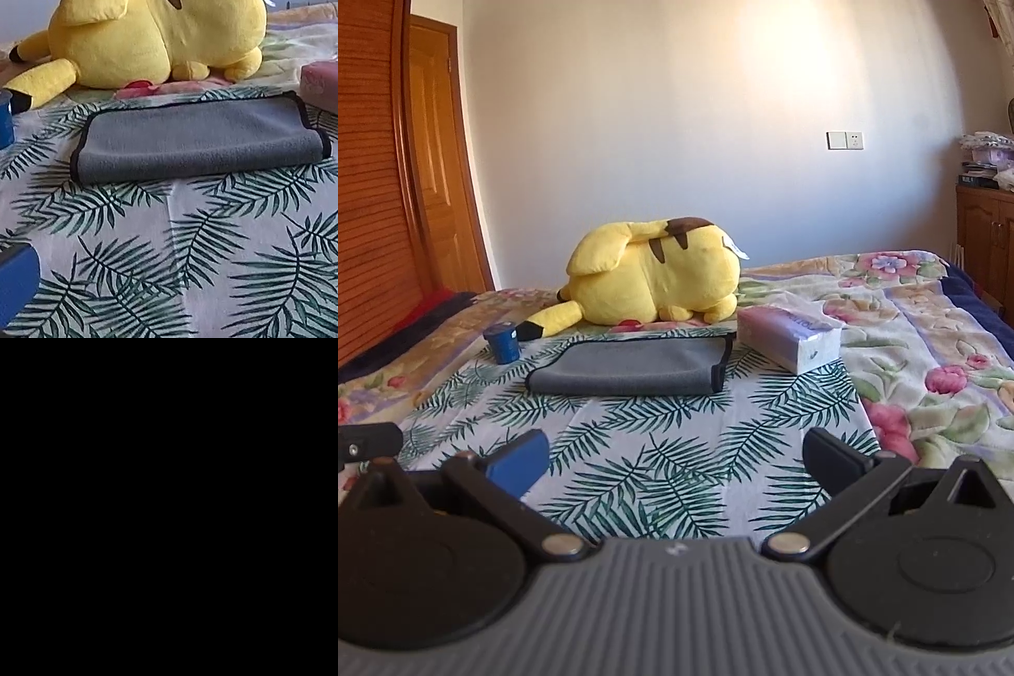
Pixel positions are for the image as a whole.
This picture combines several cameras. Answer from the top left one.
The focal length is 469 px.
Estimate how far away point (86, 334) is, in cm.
31.9
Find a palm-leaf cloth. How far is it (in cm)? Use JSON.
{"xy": [189, 236], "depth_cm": 41.8}
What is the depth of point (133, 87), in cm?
76.5
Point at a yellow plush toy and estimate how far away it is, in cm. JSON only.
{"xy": [156, 20], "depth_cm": 75.8}
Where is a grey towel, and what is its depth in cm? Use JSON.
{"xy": [195, 140], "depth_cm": 55.6}
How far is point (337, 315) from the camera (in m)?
0.318
